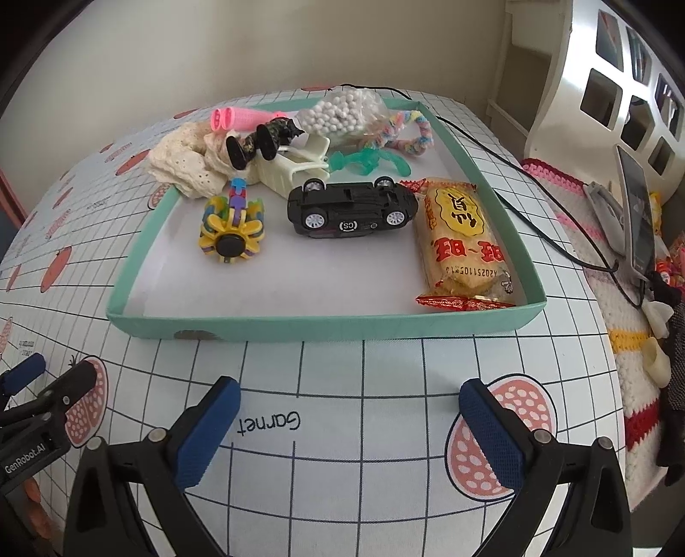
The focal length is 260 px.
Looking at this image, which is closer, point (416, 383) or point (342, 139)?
point (416, 383)

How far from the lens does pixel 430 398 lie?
0.112 metres

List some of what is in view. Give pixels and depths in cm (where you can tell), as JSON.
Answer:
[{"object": "cream lace cloth", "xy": [189, 161]}, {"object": "colourful block toy", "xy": [233, 227], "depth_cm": 12.6}, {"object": "crocheted mat", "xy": [600, 274]}, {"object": "white shelf", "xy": [617, 69]}, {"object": "pink tube", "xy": [240, 118], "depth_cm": 16.8}, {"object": "phone", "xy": [640, 210]}]

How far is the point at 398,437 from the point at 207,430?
78 millimetres

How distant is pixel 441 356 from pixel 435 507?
0.242 feet

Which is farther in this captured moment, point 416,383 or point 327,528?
point 416,383

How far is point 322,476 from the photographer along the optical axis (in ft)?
0.310

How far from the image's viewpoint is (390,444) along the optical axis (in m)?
0.102

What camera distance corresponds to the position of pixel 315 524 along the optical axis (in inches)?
3.25

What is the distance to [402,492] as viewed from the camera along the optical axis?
9.0 centimetres

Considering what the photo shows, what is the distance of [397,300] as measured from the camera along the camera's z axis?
0.137 metres

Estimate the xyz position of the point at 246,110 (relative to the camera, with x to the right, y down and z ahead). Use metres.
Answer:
(-0.088, -0.167, 0.173)

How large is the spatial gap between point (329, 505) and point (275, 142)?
0.211m

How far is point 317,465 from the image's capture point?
0.319ft

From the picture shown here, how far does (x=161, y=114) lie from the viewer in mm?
412

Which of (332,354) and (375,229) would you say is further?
(375,229)

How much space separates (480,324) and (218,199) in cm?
15.6

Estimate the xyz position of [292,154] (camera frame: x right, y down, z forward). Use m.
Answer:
(-0.041, -0.112, 0.174)
